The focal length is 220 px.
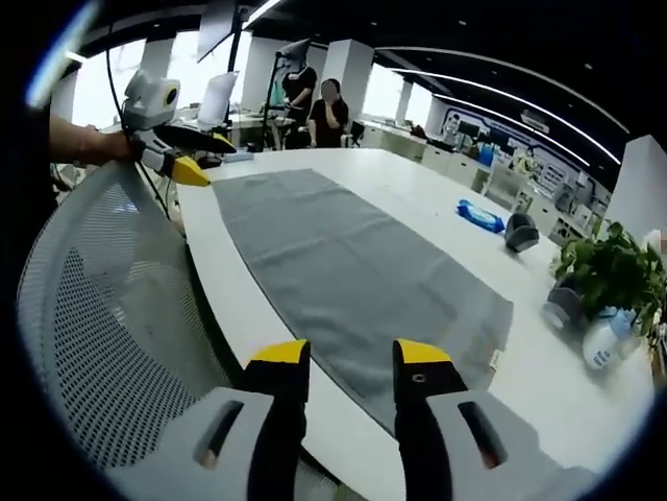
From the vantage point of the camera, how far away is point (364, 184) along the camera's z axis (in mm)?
683

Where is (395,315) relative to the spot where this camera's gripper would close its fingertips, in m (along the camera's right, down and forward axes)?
(0.056, 0.042, 0.153)

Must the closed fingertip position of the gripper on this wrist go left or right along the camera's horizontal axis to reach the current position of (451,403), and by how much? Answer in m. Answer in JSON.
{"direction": "right", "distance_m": 0.022}

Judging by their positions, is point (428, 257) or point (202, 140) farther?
point (428, 257)

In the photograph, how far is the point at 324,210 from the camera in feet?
1.60

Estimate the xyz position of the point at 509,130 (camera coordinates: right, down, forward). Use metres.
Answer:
(4.909, -3.361, 4.625)

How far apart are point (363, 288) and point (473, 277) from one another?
0.24 meters

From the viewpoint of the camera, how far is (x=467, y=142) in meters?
4.82

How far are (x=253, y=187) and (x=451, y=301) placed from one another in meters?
0.52

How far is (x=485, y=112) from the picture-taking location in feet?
16.15

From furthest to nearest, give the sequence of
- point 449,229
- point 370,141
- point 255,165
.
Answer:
point 370,141 → point 255,165 → point 449,229

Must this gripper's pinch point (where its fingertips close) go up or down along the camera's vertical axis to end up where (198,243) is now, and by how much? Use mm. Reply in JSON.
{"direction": "up", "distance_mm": 54}

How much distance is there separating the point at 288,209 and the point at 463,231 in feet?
1.50

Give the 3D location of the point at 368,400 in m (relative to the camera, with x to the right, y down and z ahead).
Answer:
(0.023, 0.160, 0.182)

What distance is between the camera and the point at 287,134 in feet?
7.30

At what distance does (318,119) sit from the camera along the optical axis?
2.15 m

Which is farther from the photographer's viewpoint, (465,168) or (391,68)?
(391,68)

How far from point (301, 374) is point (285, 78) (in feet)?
7.34

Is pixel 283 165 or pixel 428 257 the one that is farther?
pixel 283 165

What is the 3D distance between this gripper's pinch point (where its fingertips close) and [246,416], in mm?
93

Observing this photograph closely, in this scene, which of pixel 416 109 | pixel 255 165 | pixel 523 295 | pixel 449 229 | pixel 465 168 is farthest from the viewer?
pixel 416 109

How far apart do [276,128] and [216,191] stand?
81.02 inches

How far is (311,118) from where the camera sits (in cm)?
217.4

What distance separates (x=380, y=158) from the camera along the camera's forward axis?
1075 mm

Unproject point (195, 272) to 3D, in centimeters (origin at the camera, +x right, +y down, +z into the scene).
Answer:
(-23.1, 4.6, 28.1)

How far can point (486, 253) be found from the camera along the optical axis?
476mm

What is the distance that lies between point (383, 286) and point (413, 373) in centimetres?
25.2
